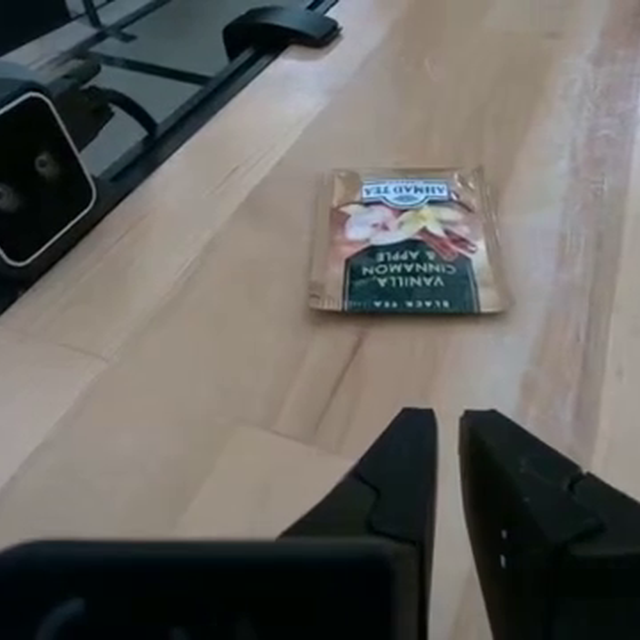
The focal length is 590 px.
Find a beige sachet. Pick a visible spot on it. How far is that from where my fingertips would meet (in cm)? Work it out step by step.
Where the fingertips would meet: at (449, 423), depth ≈ 10.9 cm
Beige sachet: at (408, 242), depth ≈ 20.3 cm
Forward = object depth - fingertip depth = 20.3 - 10.9 = 9.4 cm
Right of the fingertips ≈ -0.5 cm
Down from the fingertips ≈ -4.7 cm
Total distance = sqrt(forward^2 + right^2 + down^2) = sqrt(9.4^2 + (-0.5)^2 + (-4.7)^2) = 10.5 cm
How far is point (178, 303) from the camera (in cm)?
18.8
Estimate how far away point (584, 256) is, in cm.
20.6
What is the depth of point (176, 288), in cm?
19.3
